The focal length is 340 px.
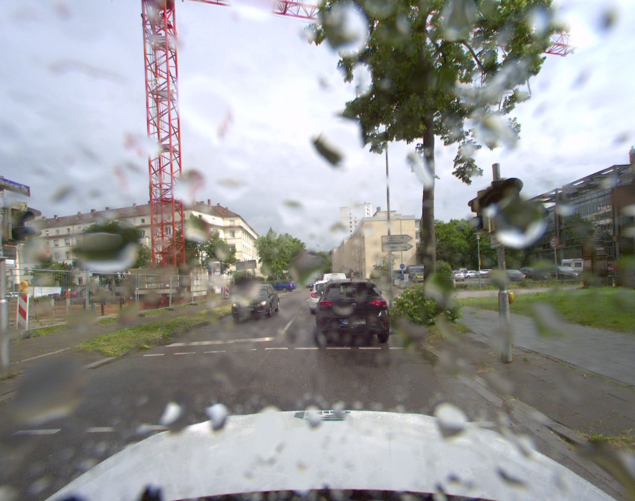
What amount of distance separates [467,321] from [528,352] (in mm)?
4119

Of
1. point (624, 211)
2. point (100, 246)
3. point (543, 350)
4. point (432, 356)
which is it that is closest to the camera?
point (543, 350)

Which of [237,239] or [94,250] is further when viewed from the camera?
[237,239]

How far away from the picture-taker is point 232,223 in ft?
258

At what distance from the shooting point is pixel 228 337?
970cm

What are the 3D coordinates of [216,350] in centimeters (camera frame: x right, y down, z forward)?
(-233, 228, 773)

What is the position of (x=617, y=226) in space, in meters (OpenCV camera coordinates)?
(47.16, -3.57, 54.89)

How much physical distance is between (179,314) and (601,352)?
15.8 metres

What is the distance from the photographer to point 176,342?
31.0 feet

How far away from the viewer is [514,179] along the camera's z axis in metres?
5.43

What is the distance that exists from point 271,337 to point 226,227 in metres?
71.4

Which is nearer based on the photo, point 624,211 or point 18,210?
point 18,210

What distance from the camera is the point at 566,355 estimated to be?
17.8ft

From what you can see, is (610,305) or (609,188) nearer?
(610,305)

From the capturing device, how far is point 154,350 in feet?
27.5

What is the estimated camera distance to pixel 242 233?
3117 inches

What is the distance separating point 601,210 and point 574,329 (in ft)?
215

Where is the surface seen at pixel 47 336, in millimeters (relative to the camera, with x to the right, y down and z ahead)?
(-8195, 2578, 10237)

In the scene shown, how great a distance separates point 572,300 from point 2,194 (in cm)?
1639

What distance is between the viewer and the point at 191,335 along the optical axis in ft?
35.4

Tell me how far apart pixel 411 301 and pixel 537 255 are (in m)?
79.8

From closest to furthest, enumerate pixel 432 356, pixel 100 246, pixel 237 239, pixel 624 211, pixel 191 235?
pixel 432 356 → pixel 191 235 → pixel 100 246 → pixel 624 211 → pixel 237 239

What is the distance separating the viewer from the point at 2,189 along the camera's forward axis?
19.8ft
